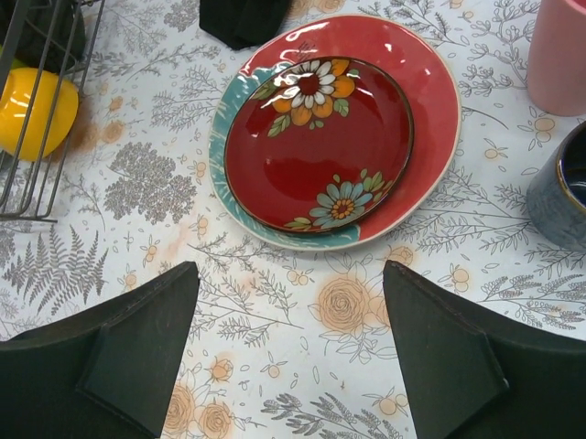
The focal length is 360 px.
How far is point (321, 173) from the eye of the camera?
29.3 centimetres

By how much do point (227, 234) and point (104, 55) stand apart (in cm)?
32.2

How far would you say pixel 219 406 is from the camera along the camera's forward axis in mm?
291

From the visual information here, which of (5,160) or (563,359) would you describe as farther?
(5,160)

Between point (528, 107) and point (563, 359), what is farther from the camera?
point (528, 107)

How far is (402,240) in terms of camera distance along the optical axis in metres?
0.277

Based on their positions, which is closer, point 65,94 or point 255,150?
point 255,150

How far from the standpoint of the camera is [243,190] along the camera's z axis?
299 millimetres

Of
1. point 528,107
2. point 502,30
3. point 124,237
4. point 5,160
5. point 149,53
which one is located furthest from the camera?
point 5,160

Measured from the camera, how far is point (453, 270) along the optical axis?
10.21 inches

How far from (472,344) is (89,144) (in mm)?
466

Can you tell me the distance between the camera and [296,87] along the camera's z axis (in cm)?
32.0

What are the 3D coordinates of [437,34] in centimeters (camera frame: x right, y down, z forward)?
(12.6, -16.6, 31.2)

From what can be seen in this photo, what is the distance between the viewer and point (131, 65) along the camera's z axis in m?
0.439

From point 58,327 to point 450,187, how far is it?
0.266 metres

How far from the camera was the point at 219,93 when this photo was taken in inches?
14.92

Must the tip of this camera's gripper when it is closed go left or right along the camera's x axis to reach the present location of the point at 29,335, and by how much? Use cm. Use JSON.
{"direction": "left", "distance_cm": 5.5}

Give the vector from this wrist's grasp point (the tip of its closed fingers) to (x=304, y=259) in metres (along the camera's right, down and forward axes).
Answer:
(0.011, 0.011, 0.150)

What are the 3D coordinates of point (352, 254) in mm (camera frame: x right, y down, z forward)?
(47, 25, 287)

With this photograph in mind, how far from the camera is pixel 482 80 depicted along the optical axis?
0.947ft

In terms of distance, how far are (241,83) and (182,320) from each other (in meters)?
0.270

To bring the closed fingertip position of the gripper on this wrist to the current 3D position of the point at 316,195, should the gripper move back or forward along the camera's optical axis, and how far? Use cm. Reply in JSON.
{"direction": "forward", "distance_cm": 13.9}

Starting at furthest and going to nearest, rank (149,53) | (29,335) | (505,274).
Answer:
(149,53), (505,274), (29,335)

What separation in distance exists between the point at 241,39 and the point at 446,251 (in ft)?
0.962

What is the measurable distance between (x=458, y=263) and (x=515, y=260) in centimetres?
3.7

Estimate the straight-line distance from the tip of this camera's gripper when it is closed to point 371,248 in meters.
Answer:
0.148

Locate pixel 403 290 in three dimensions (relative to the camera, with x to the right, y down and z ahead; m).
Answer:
(0.037, 0.023, 0.122)
